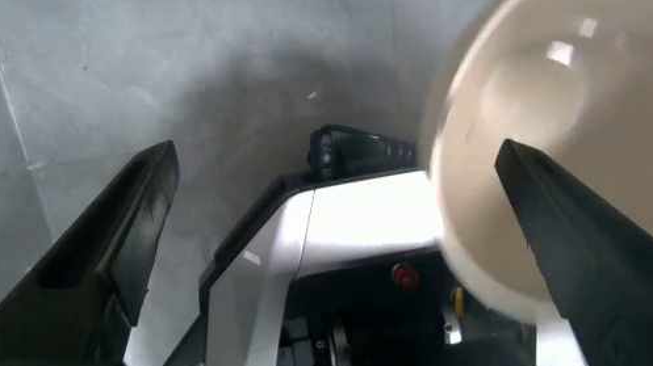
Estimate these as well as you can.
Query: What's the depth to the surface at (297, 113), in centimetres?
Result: Roughly 63.1 cm.
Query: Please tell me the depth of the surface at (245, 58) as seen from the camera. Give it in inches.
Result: Roughly 23.1 in.
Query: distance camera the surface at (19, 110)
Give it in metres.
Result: Roughly 0.562 m.
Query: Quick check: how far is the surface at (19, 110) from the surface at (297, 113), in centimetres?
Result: Roughly 38.5 cm.
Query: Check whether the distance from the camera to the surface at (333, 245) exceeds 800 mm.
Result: No.
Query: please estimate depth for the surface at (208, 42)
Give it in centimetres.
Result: Roughly 56.9 cm.
